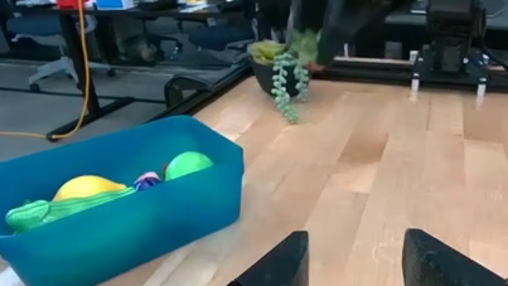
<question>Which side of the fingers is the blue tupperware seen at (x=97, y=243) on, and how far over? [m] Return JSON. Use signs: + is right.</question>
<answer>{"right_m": -0.164}</answer>
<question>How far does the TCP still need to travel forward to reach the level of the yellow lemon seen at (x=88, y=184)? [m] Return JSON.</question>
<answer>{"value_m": 0.229}</answer>
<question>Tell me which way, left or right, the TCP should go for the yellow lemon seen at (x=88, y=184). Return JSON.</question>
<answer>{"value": "left"}</answer>
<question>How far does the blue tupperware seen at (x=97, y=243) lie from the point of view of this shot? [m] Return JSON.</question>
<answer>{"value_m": 0.286}</answer>
